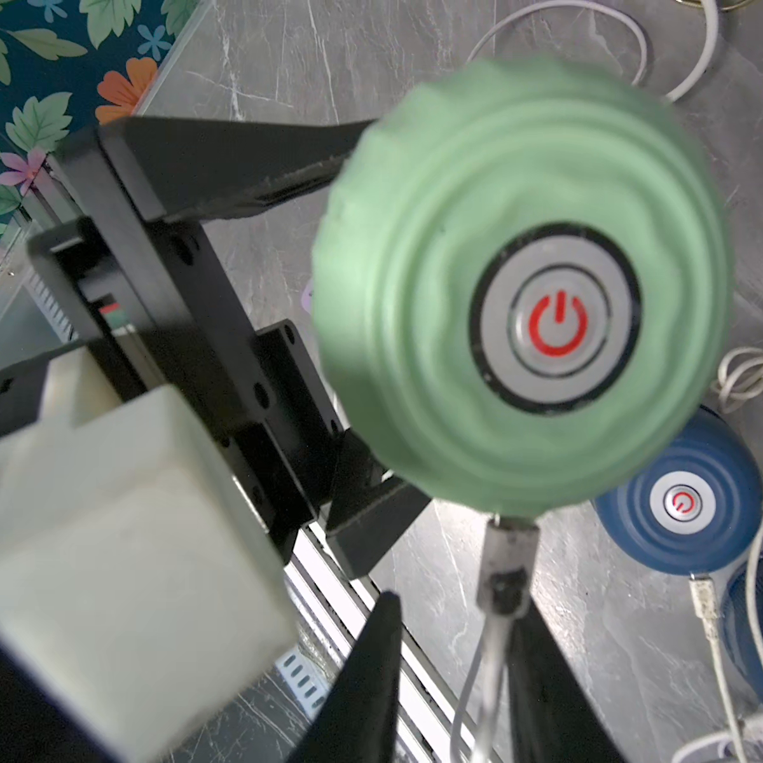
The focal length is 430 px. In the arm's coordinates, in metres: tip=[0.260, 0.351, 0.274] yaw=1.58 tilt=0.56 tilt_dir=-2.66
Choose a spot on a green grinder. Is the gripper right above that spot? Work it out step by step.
Green grinder: pixel (537, 202)
Where the gripper would land: (532, 447)
Error right in the image ≈ 0.022 m
Error up in the image ≈ 0.074 m
Image right, in the arm's axes = (cos(yaw), sin(yaw)) = (cos(1.58), sin(1.58)) = (-0.009, 1.000)
Image up, in the arm's axes = (-sin(yaw), cos(yaw)) = (-1.000, -0.009)
Move = error right × image right + error up × image up = 0.022 × (-0.009, 1.000) + 0.074 × (-1.000, -0.009) = (-0.074, 0.021) m
Goal = tip + move = (0.260, 0.351) + (-0.074, 0.021) = (0.186, 0.372) m
Length of the move = √((-0.074)² + 0.021²) = 0.077 m
Lined up (within 0.02 m)? 0.077 ≥ 0.02, so no
